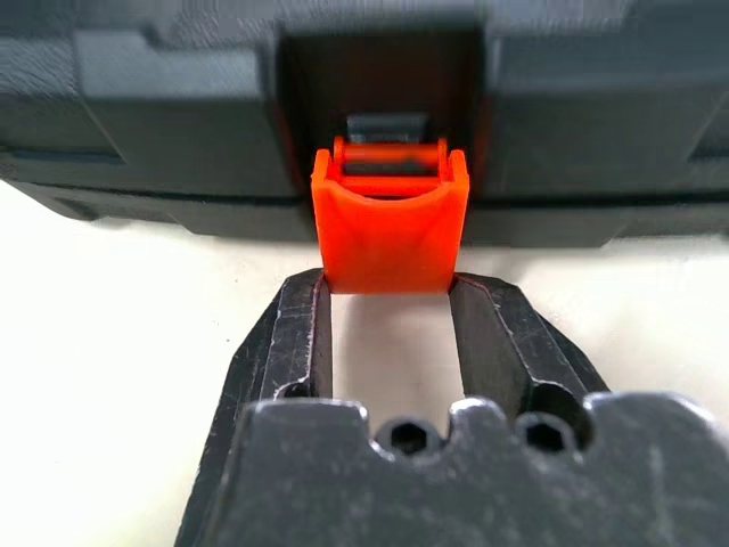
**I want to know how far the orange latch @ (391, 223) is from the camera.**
Around 8.0 centimeters.

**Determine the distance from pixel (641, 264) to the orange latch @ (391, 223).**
They're about 6.7 centimeters apart.

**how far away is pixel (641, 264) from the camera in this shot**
Depth: 10.5 centimeters.

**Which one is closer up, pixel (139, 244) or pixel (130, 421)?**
Pretty sure it's pixel (130, 421).

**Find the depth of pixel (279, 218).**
Depth: 9.9 centimeters.

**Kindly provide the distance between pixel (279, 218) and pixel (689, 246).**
The distance is about 9.7 centimeters.

